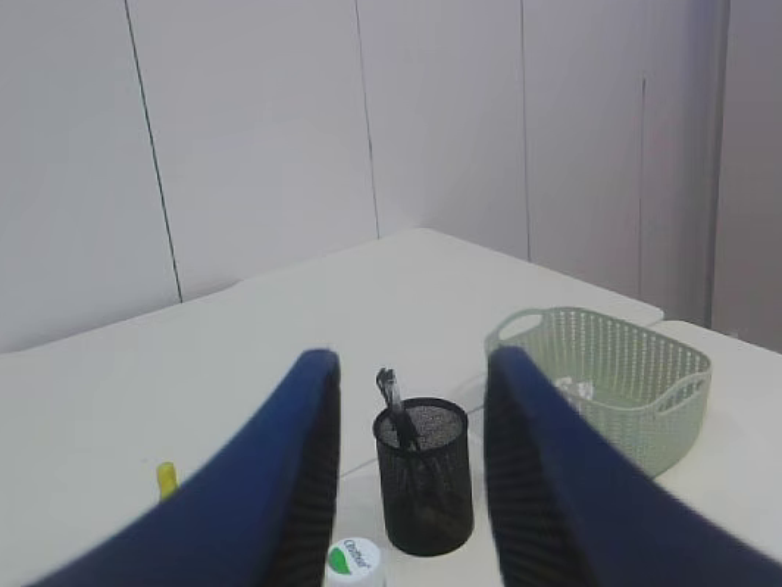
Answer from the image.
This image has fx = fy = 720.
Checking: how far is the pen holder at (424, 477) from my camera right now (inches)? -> 23.5 inches
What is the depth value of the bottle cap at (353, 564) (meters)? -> 0.372 meters
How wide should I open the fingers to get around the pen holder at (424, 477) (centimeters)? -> 7.7 centimeters
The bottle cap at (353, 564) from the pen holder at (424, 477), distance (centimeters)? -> 23.3 centimeters
